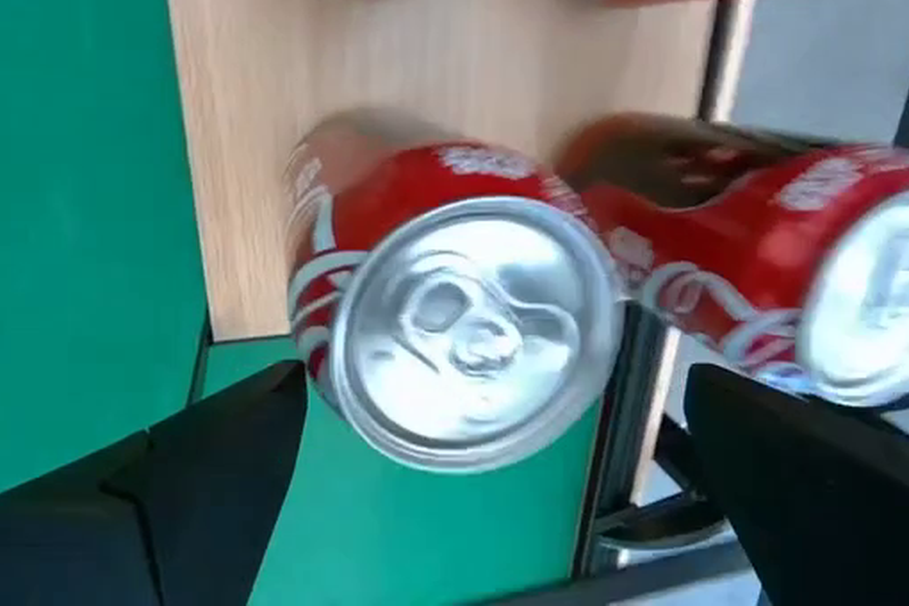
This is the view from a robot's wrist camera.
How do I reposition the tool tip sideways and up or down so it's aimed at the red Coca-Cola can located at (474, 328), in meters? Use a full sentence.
To line the gripper up with the red Coca-Cola can located at (474, 328), it should move 0.005 m left and 0.012 m up.
